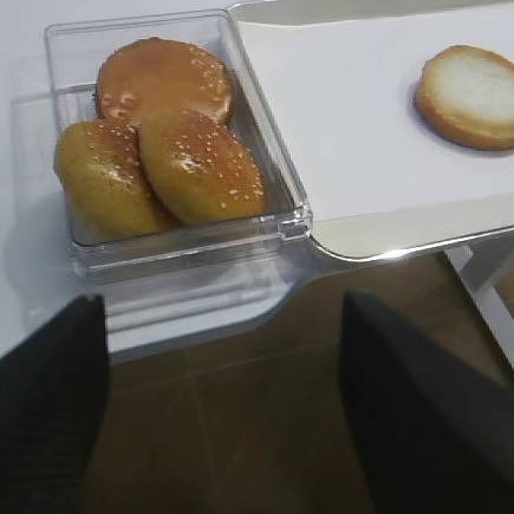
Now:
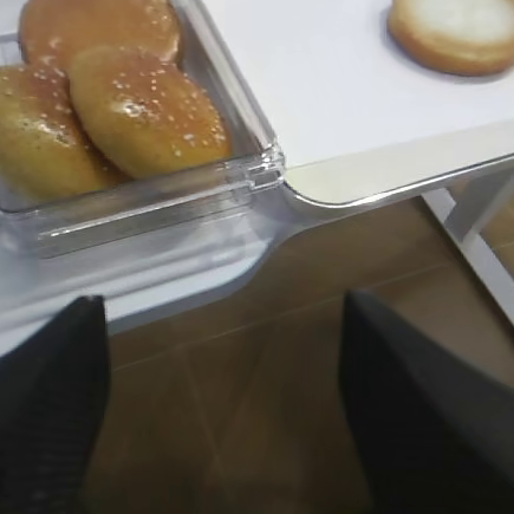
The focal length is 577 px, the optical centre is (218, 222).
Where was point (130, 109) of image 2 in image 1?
[188, 166]
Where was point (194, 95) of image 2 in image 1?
[240, 154]
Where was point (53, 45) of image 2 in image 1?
[124, 100]
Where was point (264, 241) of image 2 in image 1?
[287, 284]
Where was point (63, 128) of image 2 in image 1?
[131, 178]
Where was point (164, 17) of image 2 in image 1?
[220, 81]
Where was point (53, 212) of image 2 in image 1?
[119, 248]
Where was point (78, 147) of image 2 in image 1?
[142, 194]
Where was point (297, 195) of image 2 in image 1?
[320, 247]
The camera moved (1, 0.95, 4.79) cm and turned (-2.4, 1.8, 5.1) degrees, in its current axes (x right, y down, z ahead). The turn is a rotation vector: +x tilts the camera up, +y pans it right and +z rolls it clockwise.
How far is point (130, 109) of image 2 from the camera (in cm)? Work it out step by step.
Same point in image 1: (188, 166)
Lens distortion: small
With the camera's turn undone = (188, 166) rotated by (2.4, -1.8, -5.1) degrees = (164, 145)
Disparity in y = 145 - 109 = 36 px
Pixels from centre = 145 - 222 = -77 px
Depth = (focal length · move down - pixels from centre · move ahead) / disparity = (577 · 0.95 - (-77) · 4.79) / 36 = (548.15 - (-368.83)) / 36 = 916.98 / 36 = 25.5 cm
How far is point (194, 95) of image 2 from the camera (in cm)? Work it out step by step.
Same point in image 1: (240, 154)
Lens distortion: small
With the camera's turn undone = (240, 154) rotated by (2.4, -1.8, -5.1) degrees = (215, 129)
Disparity in y = 129 - 95 = 34 px
Pixels from centre = 129 - 222 = -93 px
Depth = (focal length · move down - pixels from centre · move ahead) / disparity = (577 · 0.95 - (-93) · 4.79) / 34 = (548.15 - (-445.47)) / 34 = 993.62 / 34 = 29.2 cm
